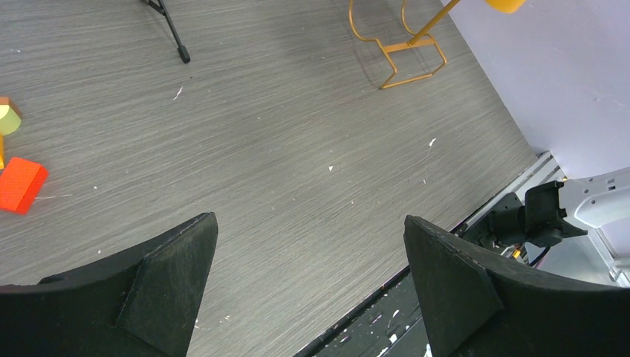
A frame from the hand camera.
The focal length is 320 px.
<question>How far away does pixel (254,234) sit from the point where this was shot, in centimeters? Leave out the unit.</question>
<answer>41.9</answer>
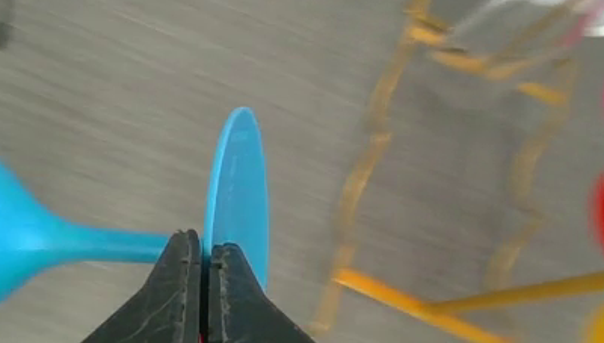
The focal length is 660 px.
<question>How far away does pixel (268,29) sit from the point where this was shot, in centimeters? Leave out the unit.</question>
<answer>59.2</answer>
